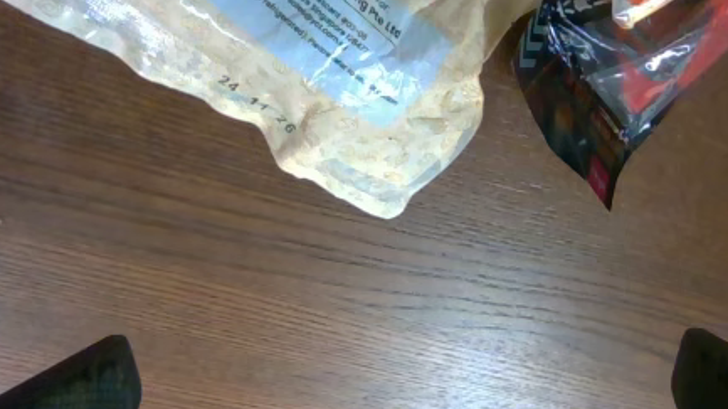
Looking at this photo, what's the depth of the surface at (483, 148)? (Unit: cm) Digits only.
Answer:
19.7
I'd like the distance from the camera to the surface at (84, 64). (Unit: cm) Digits only.
Answer:
17.4
Taking depth into account, what's the distance between the surface at (525, 286) and the surface at (271, 226)? (Unit: cm) Digits only.
Answer:
10.5
Estimate how far from the lens the surface at (612, 187) is. (Unit: cm) Digits only.
Answer:
19.2
